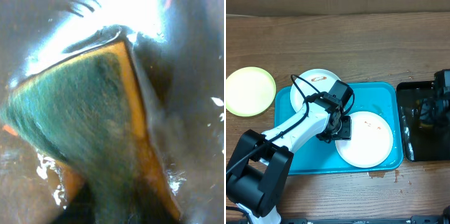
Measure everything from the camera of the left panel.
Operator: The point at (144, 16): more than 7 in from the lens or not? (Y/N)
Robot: N
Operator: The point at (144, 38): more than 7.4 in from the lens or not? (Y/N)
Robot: N
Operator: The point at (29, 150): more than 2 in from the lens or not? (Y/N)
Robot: Y
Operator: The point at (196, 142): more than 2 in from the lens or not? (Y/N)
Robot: Y
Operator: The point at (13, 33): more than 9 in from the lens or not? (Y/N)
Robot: N
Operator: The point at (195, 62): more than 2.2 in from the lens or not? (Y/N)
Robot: Y
